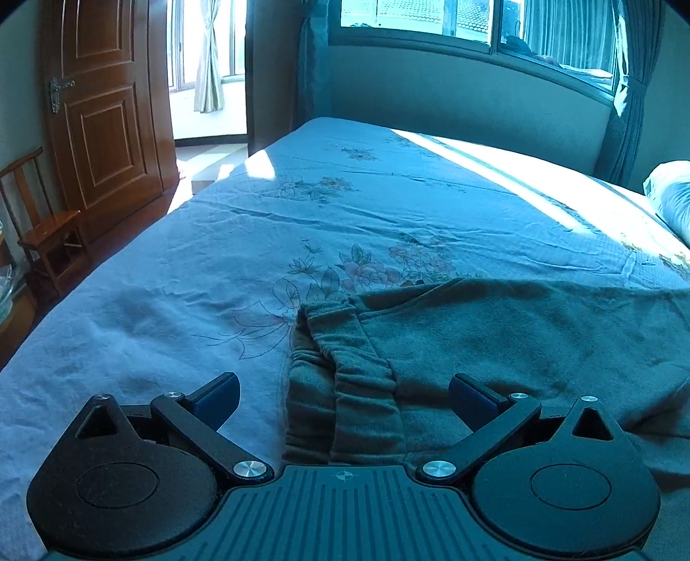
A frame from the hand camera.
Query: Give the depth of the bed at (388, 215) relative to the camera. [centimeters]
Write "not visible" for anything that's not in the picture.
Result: Around 46.9 cm.
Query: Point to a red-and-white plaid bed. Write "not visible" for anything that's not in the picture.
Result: not visible
